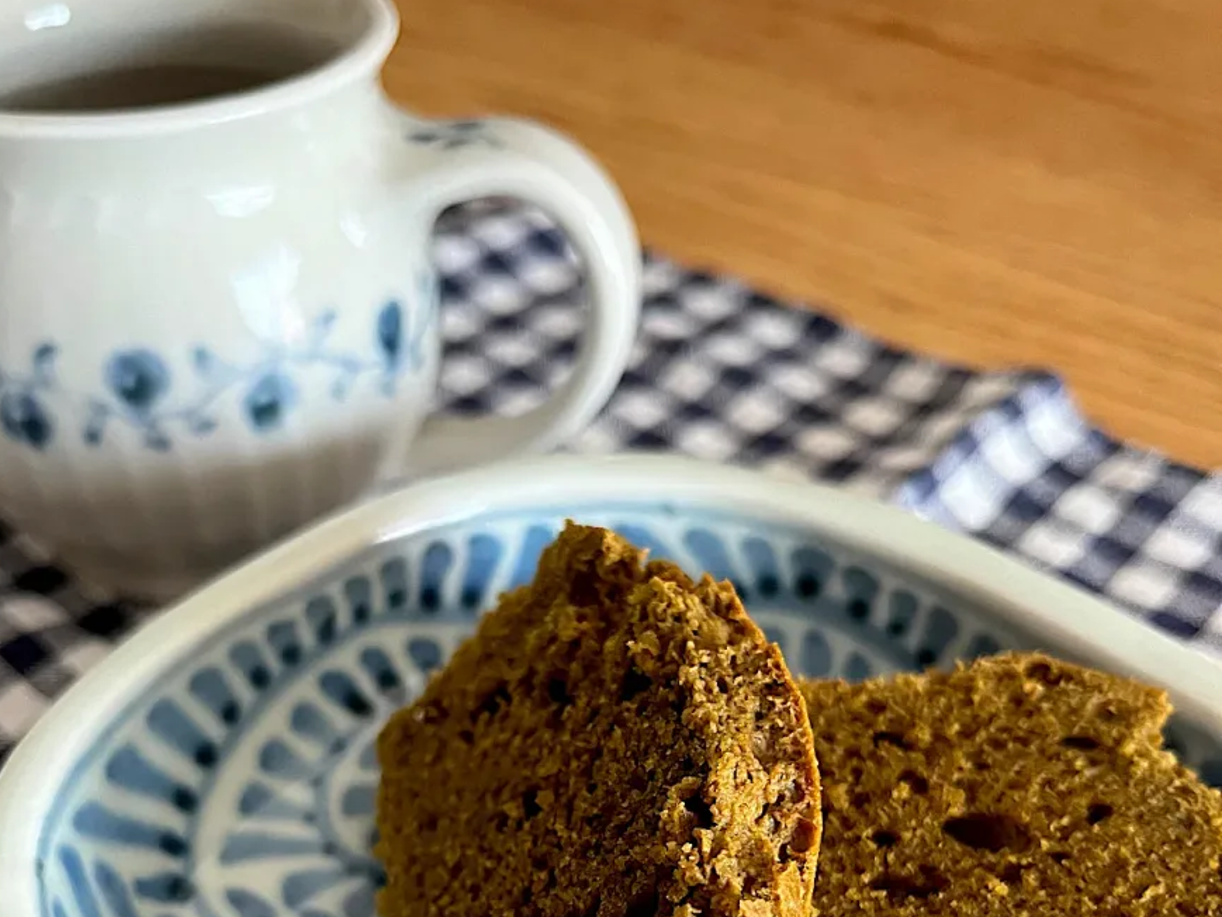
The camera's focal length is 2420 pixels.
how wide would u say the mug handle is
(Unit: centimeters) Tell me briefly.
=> Just about 3.0 cm.
